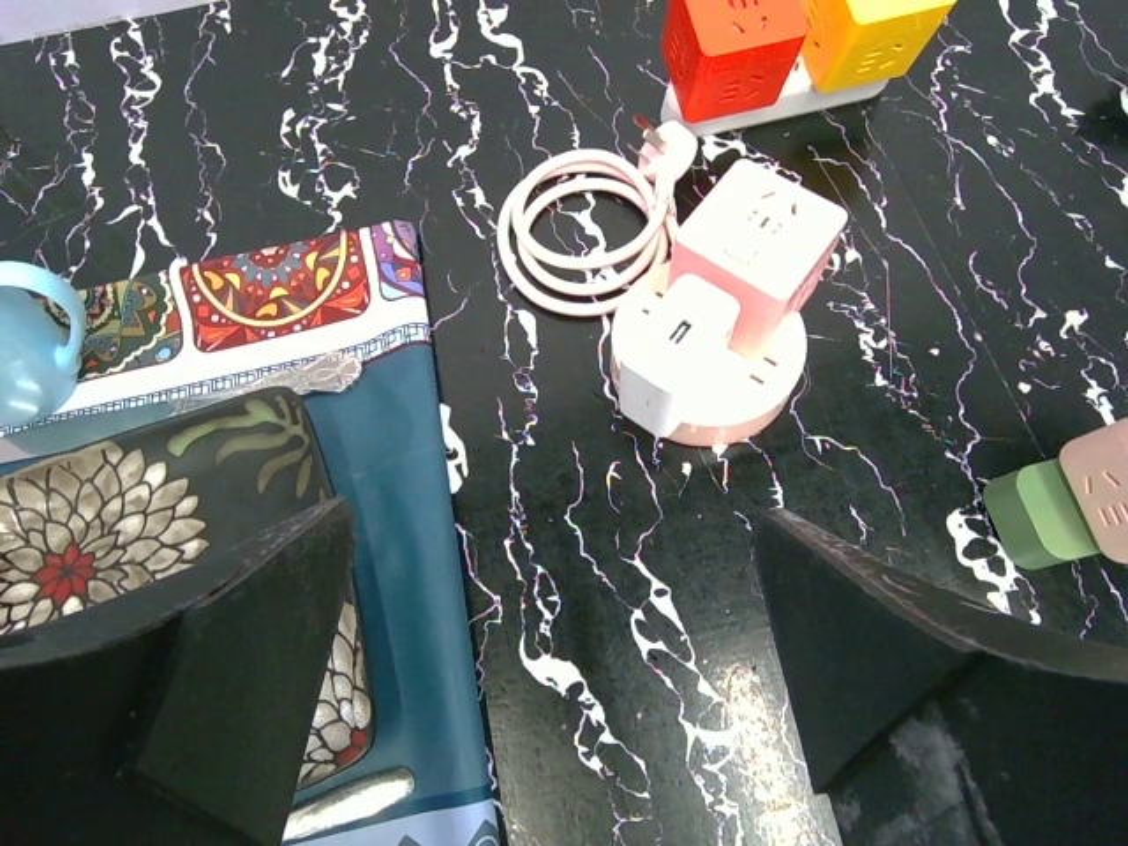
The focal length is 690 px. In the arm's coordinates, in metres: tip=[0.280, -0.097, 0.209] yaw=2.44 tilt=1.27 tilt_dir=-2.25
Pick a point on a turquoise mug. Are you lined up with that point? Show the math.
Turquoise mug: at (37, 356)
Going straight down, the gripper lands at: (582, 631)
Gap right in the picture ≈ -0.288 m
Gap up in the picture ≈ 0.132 m
Picture right, in the arm's axes = (cos(yaw), sin(yaw)) = (cos(2.44), sin(2.44)) = (-0.764, 0.645)
Picture up, in the arm's axes = (-sin(yaw), cos(yaw)) = (-0.645, -0.764)
Move = gap right × picture right + gap up × picture up = -0.288 × (-0.764, 0.645) + 0.132 × (-0.645, -0.764) = (0.135, -0.287) m
New position = tip + move = (0.280, -0.097) + (0.135, -0.287) = (0.415, -0.384) m
Distance to move = √(0.135² + (-0.287)²) = 0.317 m
Lined up (within 0.02 m)? 0.317 ≥ 0.02, so no
